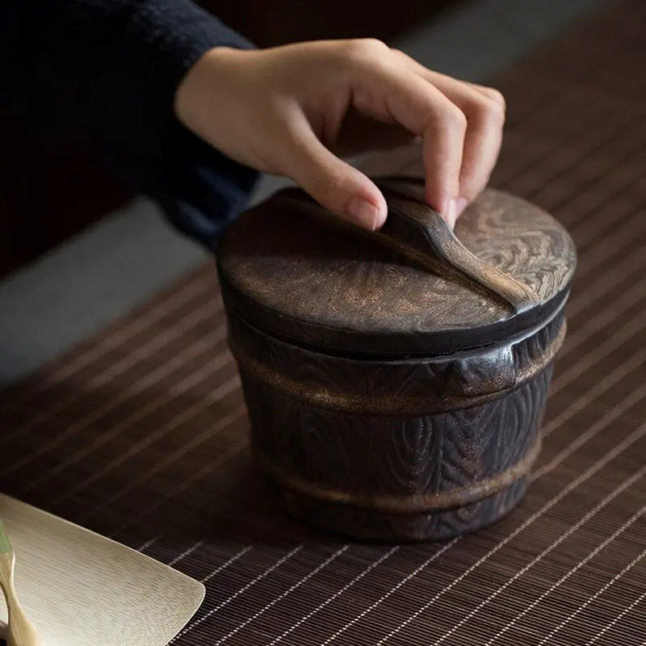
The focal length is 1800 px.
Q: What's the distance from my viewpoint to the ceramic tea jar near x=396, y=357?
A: 62.9 centimeters
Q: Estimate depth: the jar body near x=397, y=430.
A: 64.9 centimeters
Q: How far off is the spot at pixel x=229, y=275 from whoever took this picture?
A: 65.9 centimeters
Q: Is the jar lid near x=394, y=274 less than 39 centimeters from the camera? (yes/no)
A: no
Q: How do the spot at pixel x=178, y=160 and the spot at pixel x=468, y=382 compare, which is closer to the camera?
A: the spot at pixel x=468, y=382
